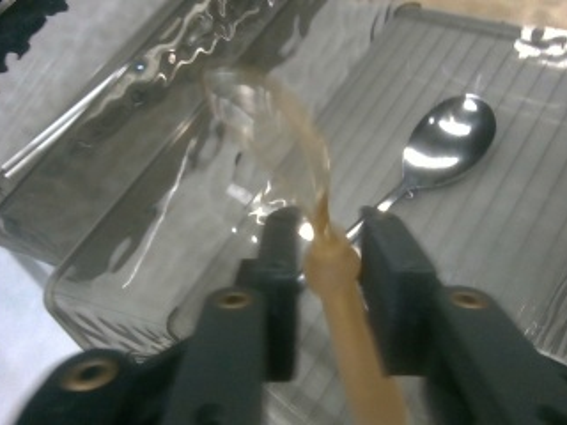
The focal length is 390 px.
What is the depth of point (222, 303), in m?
0.069
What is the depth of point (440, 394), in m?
0.064
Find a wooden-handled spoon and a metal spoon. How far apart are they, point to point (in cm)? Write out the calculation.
Wooden-handled spoon: at (337, 273), depth ~ 8.9 cm
Metal spoon: at (438, 147), depth ~ 18.1 cm
Difference in the image plane ~ 7.3 cm
Depth difference = 18.1 - 8.9 = 9.2 cm
Distance = sqrt(difference in the image plane**2 + depth difference**2) = sqrt(7.3**2 + 9.2**2) = 11.7 cm
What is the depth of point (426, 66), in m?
0.230
